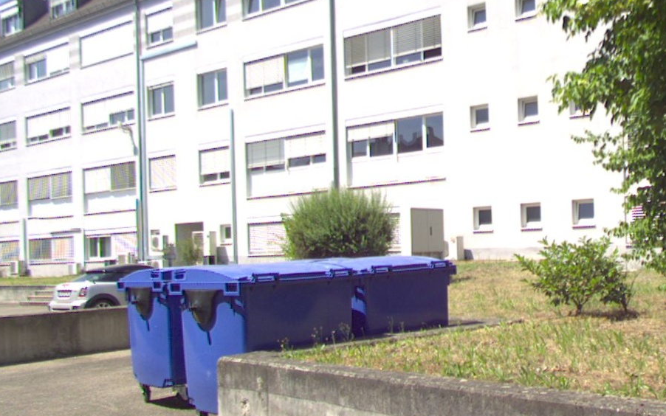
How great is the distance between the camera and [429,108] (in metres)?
23.7

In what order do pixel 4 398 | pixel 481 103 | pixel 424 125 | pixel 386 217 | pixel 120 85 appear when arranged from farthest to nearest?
1. pixel 120 85
2. pixel 424 125
3. pixel 481 103
4. pixel 386 217
5. pixel 4 398

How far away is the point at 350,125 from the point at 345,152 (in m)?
0.94

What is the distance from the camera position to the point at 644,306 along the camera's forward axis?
765 centimetres

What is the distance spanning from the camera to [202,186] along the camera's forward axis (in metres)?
31.7

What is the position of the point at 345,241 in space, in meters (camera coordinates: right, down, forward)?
(0.39, 0.87, 19.77)

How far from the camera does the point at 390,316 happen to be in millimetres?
6496

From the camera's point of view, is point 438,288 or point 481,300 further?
point 481,300

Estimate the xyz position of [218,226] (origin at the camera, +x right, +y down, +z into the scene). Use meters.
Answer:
(-4.44, 0.76, 30.80)

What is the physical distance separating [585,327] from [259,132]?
80.4 feet

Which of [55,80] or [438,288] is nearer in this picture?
[438,288]

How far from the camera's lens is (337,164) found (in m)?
26.4

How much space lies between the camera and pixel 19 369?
10.8 meters

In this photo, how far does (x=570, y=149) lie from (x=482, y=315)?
13221mm

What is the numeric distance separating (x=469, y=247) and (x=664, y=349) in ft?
60.1

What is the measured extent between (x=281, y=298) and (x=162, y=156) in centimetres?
2868

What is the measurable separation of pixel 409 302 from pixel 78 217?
33613 mm

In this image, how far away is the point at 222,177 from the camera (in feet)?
109

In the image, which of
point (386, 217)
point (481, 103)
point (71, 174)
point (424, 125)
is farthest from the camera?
point (71, 174)

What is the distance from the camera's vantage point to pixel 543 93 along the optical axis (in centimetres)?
2086

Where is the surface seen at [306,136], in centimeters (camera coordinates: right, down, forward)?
(-86, -254, 2761)

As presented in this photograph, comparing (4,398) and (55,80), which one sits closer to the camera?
(4,398)

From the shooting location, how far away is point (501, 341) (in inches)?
206
